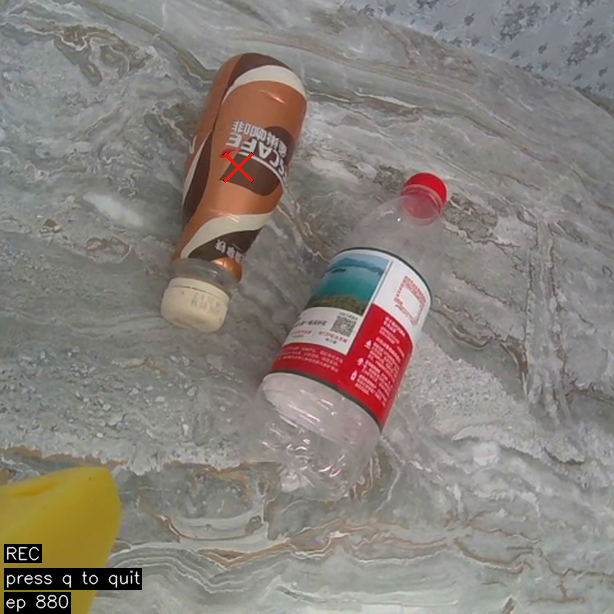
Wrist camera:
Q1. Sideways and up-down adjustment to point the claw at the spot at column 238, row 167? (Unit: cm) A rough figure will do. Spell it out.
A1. Left: seven centimetres and up: two centimetres.

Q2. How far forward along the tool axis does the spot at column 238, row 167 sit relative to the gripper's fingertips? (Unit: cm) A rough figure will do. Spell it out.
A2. Twenty centimetres.

